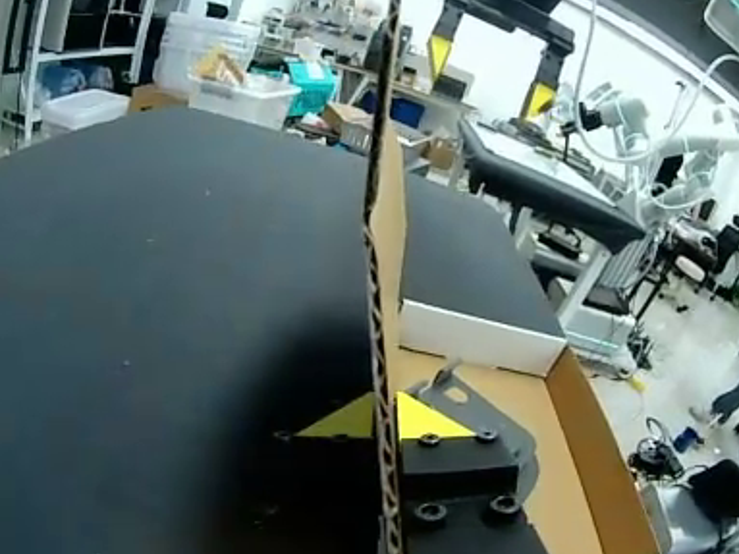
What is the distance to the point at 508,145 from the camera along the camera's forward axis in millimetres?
1732

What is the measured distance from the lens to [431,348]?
0.951ft

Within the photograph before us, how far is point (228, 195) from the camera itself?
0.419m

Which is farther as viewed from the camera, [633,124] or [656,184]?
[656,184]

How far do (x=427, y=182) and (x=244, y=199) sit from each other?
386 millimetres

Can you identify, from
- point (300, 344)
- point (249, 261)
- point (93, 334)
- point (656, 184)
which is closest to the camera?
point (93, 334)

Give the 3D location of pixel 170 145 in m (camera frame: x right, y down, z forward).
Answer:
(-0.278, -0.177, 0.497)

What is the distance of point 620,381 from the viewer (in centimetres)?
177.7

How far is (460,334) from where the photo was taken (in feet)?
0.933

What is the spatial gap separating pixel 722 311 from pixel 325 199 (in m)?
5.359

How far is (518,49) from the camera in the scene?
13.172ft

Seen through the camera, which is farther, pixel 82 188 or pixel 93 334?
pixel 82 188

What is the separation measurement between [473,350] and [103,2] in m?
3.471

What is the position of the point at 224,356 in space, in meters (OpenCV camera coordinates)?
(-0.088, 0.049, 0.234)

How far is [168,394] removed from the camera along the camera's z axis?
0.640 feet

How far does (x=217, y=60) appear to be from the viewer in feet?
3.562

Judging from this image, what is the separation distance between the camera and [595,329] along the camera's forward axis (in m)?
1.672

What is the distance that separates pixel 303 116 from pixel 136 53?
244.8 centimetres

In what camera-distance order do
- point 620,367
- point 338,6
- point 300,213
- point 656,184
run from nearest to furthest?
point 300,213, point 656,184, point 620,367, point 338,6

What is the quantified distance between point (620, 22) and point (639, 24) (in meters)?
0.324

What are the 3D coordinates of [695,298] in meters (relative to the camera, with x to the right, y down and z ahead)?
(3.697, 0.319, 3.559)

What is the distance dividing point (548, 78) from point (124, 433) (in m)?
0.411
